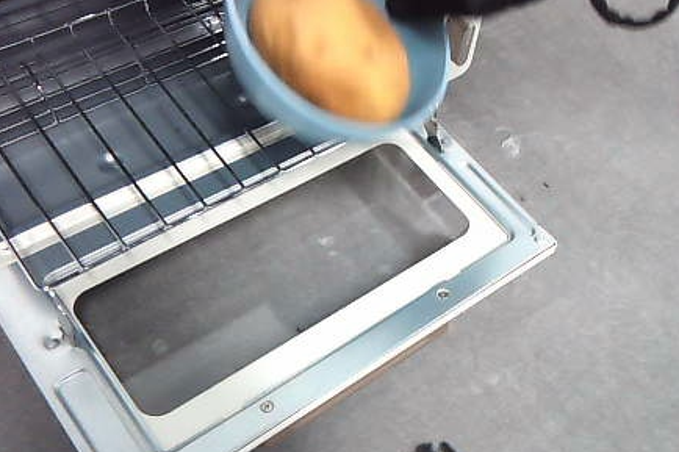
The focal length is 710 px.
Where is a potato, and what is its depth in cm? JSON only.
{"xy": [324, 39], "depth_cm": 35.6}
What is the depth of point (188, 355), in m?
0.428
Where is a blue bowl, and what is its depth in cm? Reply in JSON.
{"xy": [315, 122], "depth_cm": 36.5}
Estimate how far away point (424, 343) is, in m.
0.453
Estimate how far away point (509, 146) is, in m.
0.546
